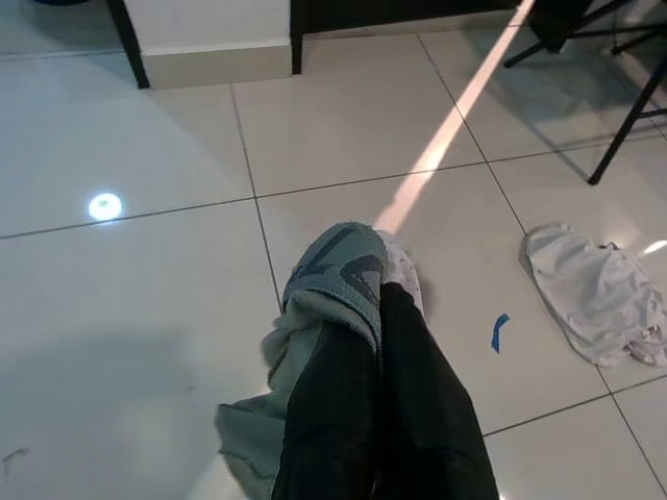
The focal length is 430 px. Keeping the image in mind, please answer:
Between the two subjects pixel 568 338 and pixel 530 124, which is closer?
pixel 568 338

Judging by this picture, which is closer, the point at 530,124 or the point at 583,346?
the point at 583,346

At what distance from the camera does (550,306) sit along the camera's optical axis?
0.879m

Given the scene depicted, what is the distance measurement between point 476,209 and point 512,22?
0.722 m

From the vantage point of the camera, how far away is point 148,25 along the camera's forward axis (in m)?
0.845

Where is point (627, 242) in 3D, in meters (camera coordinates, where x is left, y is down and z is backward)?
(-0.674, -0.023, -0.994)

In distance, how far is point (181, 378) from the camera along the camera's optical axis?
0.725 meters

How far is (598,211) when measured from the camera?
1019 mm

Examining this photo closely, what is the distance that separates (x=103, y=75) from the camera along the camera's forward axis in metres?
0.974

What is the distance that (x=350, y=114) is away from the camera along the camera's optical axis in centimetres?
103.1

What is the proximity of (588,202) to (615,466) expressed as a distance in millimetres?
577

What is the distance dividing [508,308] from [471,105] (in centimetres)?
55.6

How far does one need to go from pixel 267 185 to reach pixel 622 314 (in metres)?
0.774

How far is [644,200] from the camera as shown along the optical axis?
3.480ft

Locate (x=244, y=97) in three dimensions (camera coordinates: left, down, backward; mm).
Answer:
(228, -367, -1004)

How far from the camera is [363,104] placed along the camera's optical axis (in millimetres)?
1050

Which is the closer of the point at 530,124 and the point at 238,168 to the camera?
the point at 238,168
